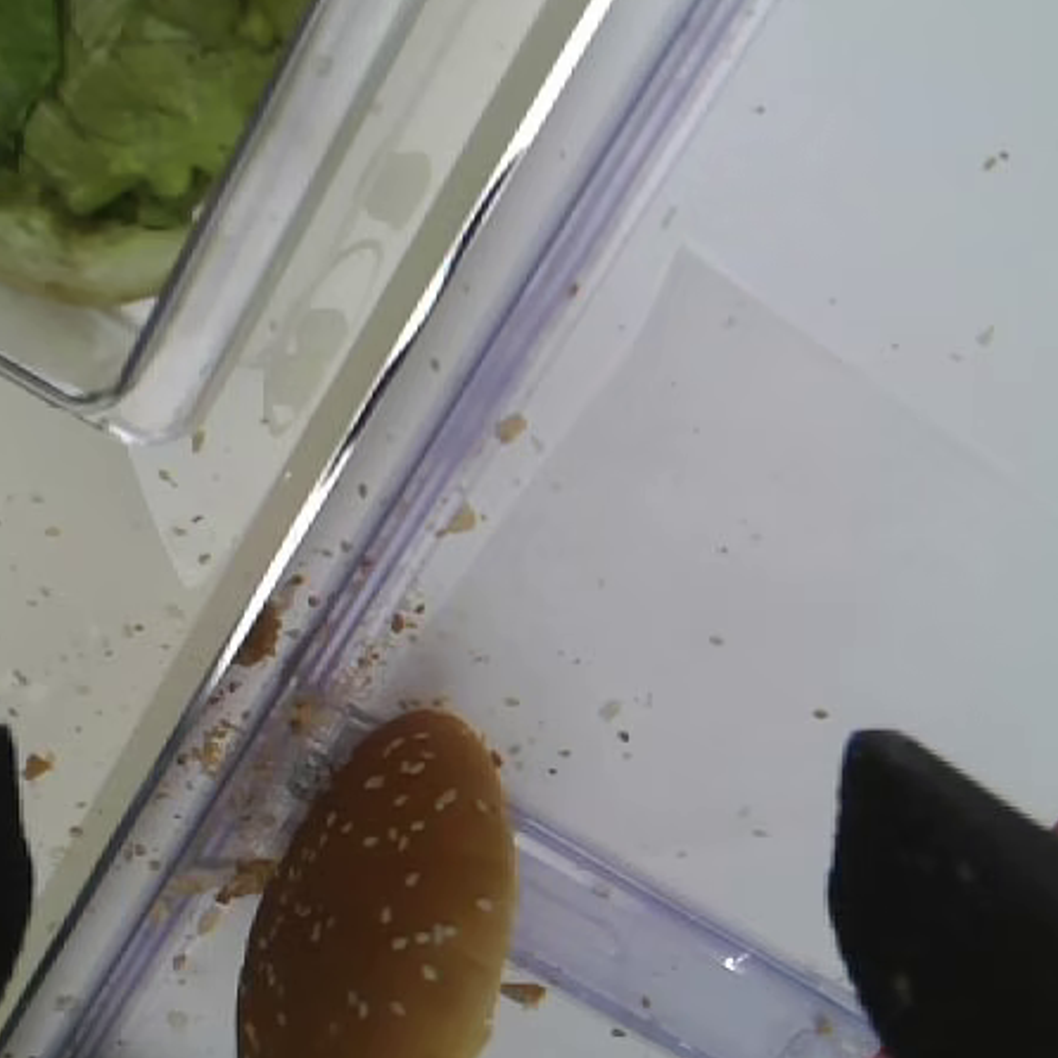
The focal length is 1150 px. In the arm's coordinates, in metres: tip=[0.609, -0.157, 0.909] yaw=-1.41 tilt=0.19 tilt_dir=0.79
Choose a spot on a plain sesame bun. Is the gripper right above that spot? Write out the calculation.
Plain sesame bun: at (385, 919)
Where the gripper would land: (495, 510)
Gap right in the picture ≈ -0.014 m
Gap up in the picture ≈ -0.054 m
Picture right, in the arm's axes = (cos(yaw), sin(yaw)) = (cos(-1.41), sin(-1.41)) = (0.160, -0.987)
Picture up, in the arm's axes = (-sin(yaw), cos(yaw)) = (0.987, 0.160)
Move = gap right × picture right + gap up × picture up = -0.014 × (0.160, -0.987) + (-0.054) × (0.987, 0.160) = (-0.056, 0.005) m
Target = tip + move = (0.609, -0.157) + (-0.056, 0.005) = (0.553, -0.152) m
Distance to move = √((-0.056)² + 0.005²) = 0.056 m
Lined up (within 0.02 m)? 0.056 ≥ 0.02, so no
